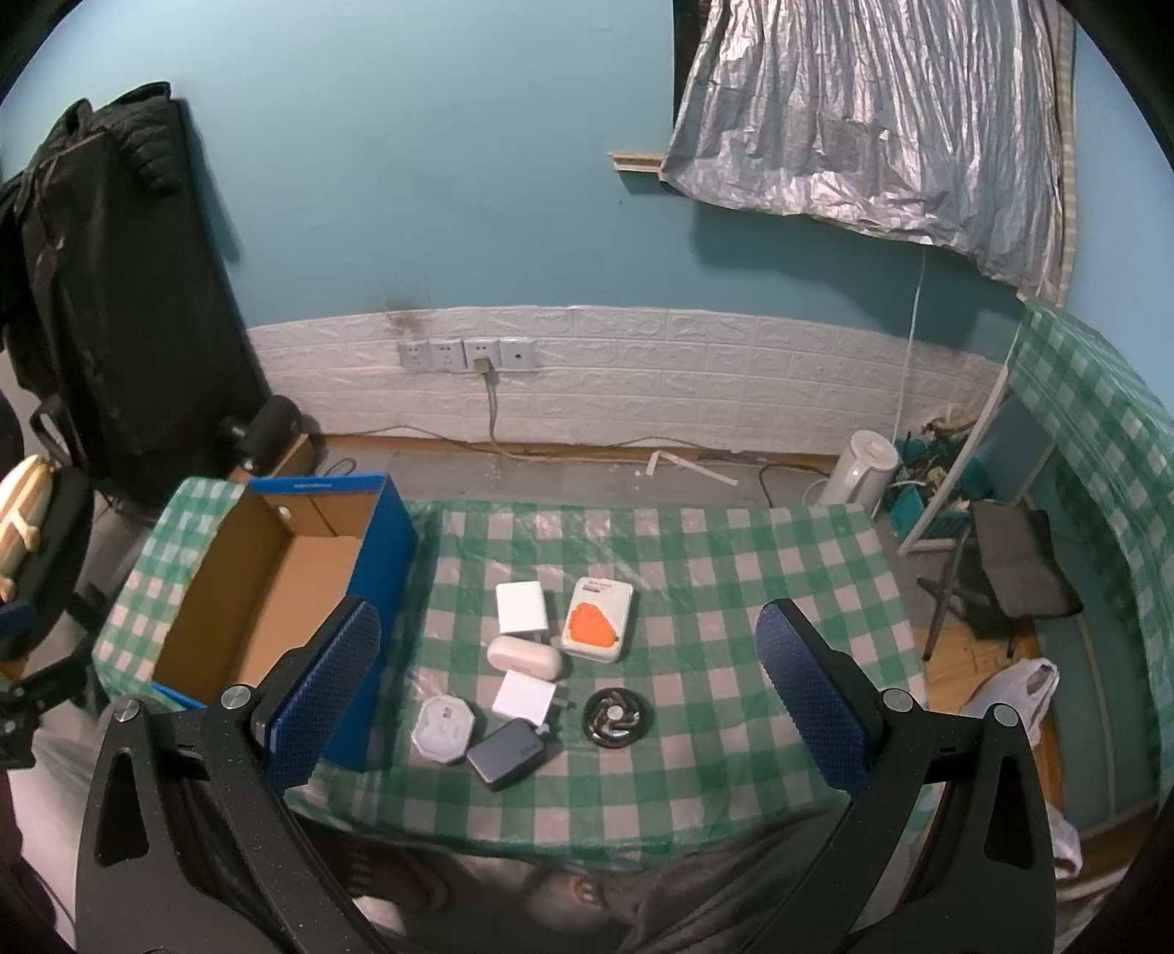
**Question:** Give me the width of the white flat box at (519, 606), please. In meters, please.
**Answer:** 0.053 meters.

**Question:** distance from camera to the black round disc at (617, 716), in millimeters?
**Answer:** 383 millimeters.

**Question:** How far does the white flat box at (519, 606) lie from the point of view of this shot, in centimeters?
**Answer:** 46.8 centimeters.

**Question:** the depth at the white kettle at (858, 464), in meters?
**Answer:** 0.801 meters.

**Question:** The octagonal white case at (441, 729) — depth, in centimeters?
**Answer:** 36.7 centimeters.

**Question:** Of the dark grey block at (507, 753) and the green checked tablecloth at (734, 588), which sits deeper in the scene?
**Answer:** The green checked tablecloth.

